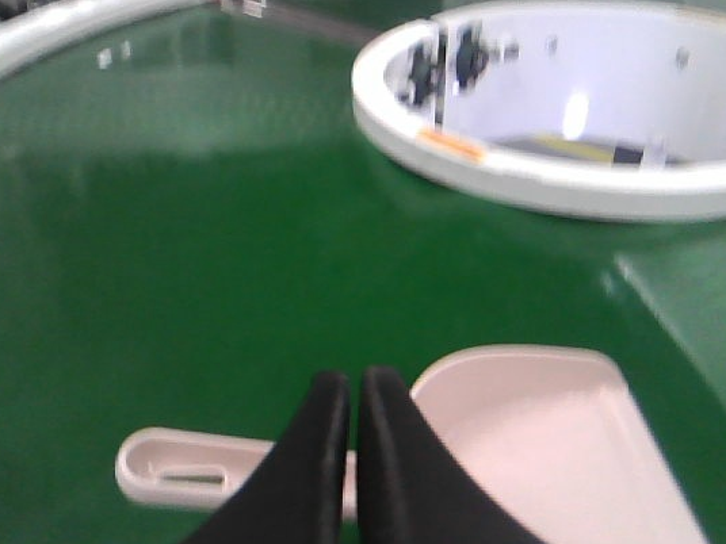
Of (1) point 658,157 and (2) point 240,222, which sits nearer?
(2) point 240,222

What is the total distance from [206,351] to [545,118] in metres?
0.839

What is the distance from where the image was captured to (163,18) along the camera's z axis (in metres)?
1.175

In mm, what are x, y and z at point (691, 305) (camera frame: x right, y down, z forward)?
(250, 25, 516)

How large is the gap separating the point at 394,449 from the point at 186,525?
314 millimetres

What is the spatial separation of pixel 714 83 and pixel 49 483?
101.5cm

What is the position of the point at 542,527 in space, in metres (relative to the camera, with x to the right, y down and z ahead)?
(0.096, 0.136, 0.366)

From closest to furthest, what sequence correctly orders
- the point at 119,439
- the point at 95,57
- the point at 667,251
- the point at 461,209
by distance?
1. the point at 119,439
2. the point at 667,251
3. the point at 461,209
4. the point at 95,57

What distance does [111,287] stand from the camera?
53.7cm

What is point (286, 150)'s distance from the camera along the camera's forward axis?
0.729 metres

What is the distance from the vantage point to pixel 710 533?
36.6 cm

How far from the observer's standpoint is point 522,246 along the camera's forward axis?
0.580 m

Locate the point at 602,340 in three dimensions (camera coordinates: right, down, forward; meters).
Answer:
(0.171, 0.049, 0.485)

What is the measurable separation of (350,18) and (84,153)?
2.045ft

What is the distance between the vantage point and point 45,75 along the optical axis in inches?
36.65

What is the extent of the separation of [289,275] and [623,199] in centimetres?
30.3

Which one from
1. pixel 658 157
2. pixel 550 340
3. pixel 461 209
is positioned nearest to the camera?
pixel 550 340

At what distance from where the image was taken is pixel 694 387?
449 millimetres

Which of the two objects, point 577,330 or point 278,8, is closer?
point 577,330

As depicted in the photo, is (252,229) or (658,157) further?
(658,157)

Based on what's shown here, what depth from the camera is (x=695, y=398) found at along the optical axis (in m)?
0.441

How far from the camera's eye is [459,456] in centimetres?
40.1

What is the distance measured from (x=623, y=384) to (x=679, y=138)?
0.770 m
